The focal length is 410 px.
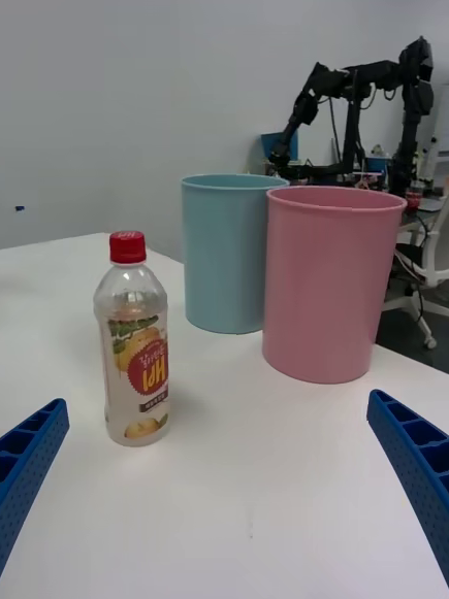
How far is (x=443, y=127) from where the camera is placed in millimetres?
3033

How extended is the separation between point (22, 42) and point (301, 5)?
149.3 cm

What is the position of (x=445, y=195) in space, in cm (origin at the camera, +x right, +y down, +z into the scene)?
(147.2, -69.6, 269.6)

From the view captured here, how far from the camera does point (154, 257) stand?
0.96 meters

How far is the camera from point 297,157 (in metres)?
2.19

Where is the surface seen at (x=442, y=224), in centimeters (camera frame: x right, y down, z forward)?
(113.4, -39.3, 211.1)

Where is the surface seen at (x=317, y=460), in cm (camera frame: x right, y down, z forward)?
(9.0, 15.6, 39.5)

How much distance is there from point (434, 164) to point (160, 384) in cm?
333.1

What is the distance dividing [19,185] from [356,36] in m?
2.22

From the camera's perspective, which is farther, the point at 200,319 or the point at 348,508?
the point at 200,319

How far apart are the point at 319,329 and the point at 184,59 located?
165.1 cm

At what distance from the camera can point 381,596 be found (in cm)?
28.1

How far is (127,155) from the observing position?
166.8 centimetres

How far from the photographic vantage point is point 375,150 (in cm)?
289.7

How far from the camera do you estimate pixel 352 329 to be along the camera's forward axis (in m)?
0.48

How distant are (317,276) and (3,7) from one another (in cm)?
143.6

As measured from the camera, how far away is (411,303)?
7.944 ft

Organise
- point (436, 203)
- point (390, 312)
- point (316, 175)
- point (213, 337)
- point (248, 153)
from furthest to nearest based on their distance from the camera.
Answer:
point (390, 312) > point (436, 203) > point (248, 153) > point (316, 175) > point (213, 337)

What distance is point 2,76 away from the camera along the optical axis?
1289 mm

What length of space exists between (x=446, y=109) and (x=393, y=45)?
0.62 m

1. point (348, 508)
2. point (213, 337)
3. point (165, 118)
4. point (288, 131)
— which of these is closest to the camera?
point (348, 508)

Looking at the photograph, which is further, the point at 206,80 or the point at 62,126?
the point at 206,80

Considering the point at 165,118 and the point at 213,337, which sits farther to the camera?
the point at 165,118
